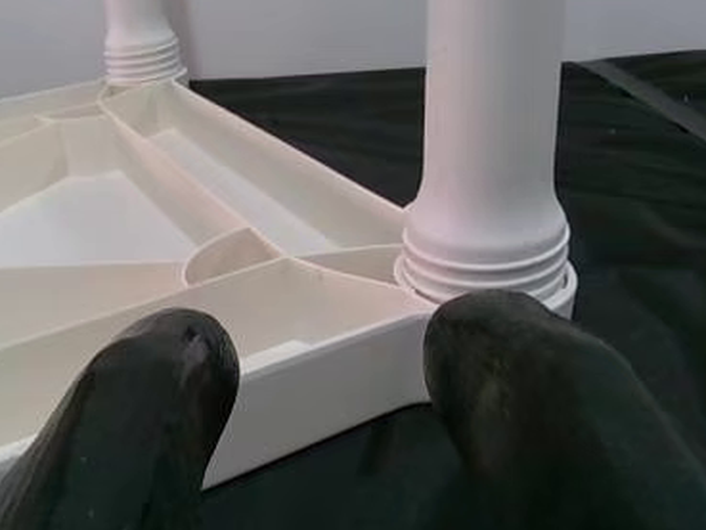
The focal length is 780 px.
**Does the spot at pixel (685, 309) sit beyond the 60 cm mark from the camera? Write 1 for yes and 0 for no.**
0

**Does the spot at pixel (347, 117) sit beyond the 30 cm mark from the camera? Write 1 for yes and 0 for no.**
1

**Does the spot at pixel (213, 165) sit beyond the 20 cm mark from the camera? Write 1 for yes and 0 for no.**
1

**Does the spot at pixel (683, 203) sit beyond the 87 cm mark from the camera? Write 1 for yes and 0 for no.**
0

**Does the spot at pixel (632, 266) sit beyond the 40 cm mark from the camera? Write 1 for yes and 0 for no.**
0

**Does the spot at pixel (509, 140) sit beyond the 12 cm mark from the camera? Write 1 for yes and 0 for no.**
1

